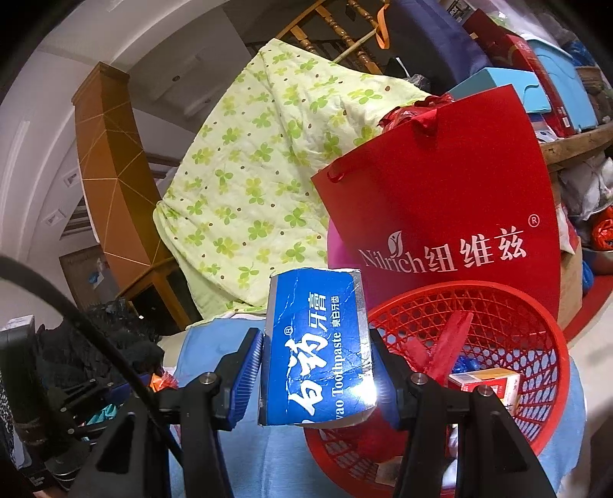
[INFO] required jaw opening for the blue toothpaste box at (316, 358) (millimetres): 49
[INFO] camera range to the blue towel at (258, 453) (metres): 0.28
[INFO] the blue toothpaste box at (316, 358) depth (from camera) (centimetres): 10
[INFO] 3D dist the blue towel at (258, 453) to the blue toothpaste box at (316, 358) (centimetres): 32
